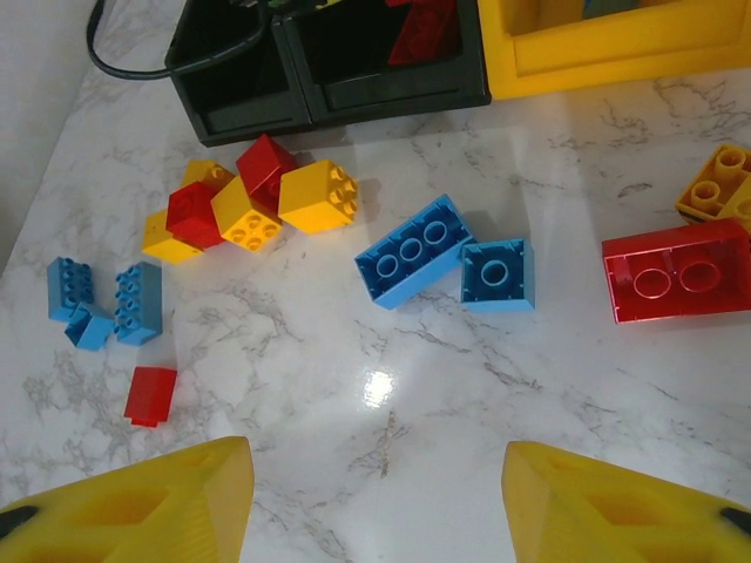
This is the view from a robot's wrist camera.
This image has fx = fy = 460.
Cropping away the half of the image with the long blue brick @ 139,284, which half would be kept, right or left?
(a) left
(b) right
b
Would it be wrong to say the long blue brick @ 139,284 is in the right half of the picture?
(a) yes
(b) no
a
